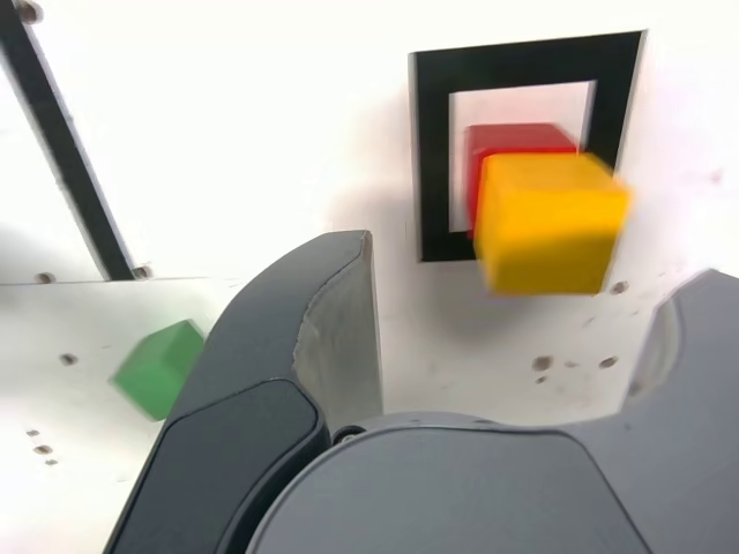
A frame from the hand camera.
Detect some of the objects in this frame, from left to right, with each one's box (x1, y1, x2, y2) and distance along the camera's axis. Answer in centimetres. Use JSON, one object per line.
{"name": "green cube", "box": [112, 321, 203, 420], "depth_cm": 25.6}
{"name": "red cube", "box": [464, 123, 577, 237], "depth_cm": 18.9}
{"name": "yellow cube", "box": [475, 154, 630, 294], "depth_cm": 14.6}

